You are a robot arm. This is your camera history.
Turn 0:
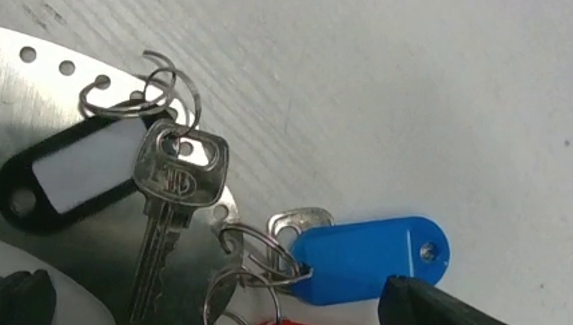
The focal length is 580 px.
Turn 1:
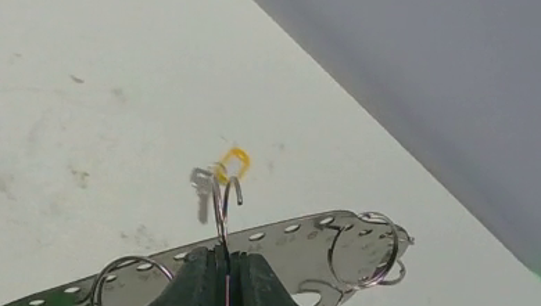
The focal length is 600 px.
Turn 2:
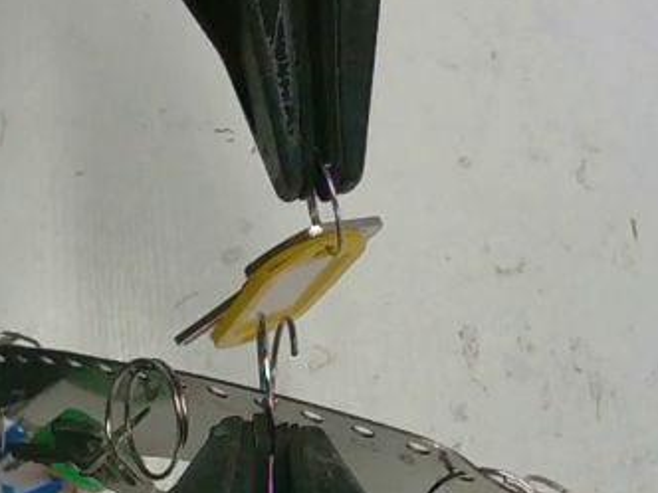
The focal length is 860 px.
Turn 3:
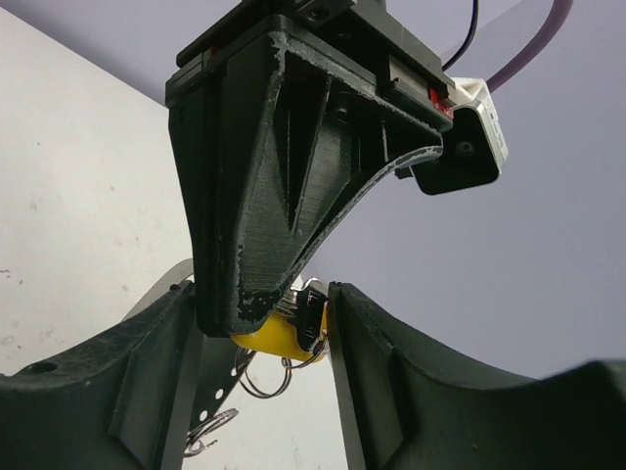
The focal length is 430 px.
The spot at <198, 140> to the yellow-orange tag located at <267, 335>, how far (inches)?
approx. 2.5 inches
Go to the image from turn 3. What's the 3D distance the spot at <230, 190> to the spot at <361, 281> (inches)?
approx. 30.7 inches
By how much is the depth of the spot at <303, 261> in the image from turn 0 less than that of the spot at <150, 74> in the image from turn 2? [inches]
9.4 inches
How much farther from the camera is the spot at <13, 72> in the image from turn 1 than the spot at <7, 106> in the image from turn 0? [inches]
12.9 inches
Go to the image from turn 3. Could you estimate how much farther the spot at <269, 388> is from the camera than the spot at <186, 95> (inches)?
approx. 18.5 inches
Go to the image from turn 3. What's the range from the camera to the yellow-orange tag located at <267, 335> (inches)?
approx. 5.0 inches
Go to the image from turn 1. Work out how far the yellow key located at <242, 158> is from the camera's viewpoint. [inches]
approx. 22.0 inches
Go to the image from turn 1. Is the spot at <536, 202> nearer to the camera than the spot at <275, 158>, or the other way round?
the spot at <275, 158>
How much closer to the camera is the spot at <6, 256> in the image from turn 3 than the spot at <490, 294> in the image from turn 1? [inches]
12.1 inches
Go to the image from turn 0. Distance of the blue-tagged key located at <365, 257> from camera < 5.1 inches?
no
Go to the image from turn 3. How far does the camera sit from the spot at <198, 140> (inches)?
approx. 5.0 inches
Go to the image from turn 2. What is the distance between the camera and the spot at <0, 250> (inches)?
approx. 13.4 inches
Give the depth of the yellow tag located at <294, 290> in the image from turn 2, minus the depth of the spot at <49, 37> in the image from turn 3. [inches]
-15.1 inches
